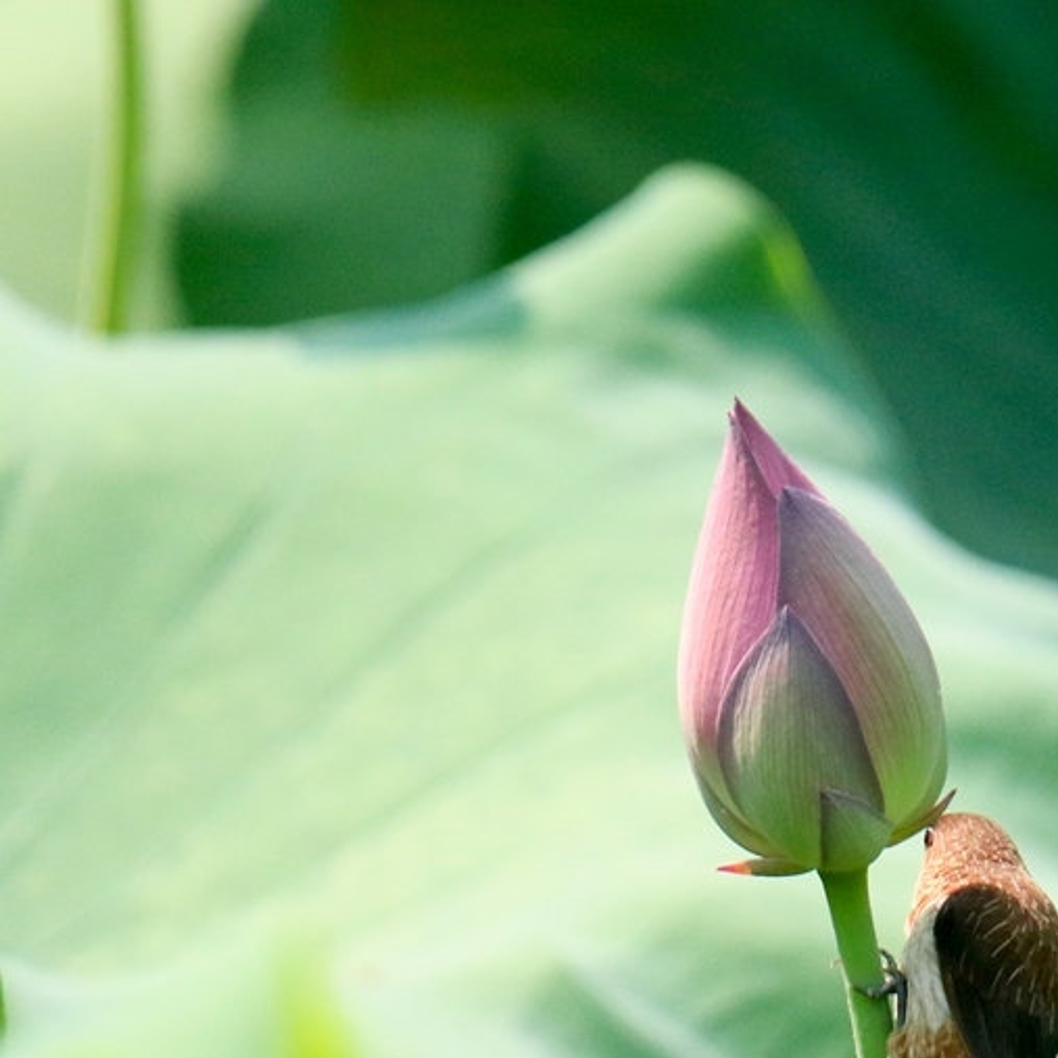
**What would you say the width of the pink lotus bud at [804, 677] is? Measure in cm. Just the number.**
4.7

**Tell me how long the pink lotus bud at [804, 677] is, end to end. Measure in cm. Just the number.**
8.9

**depth of the pink lotus bud at [804, 677]
Measure in cm. Just the number.**
71.3

